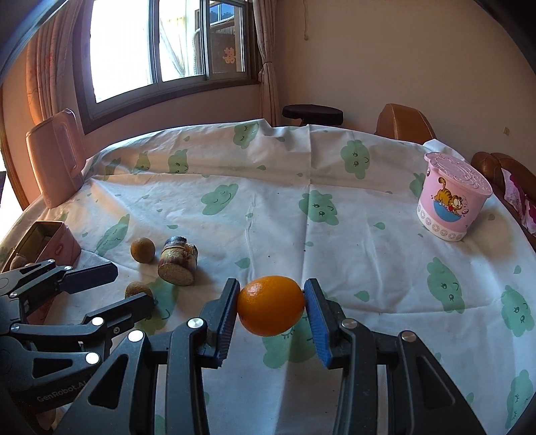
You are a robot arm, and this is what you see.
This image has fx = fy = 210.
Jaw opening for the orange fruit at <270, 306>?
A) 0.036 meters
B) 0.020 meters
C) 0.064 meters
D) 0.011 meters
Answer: A
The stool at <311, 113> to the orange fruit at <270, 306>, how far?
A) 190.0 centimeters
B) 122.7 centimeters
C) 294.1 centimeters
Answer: A
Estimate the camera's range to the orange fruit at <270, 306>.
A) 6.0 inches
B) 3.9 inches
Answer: B
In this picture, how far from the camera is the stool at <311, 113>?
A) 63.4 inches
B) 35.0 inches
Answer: A
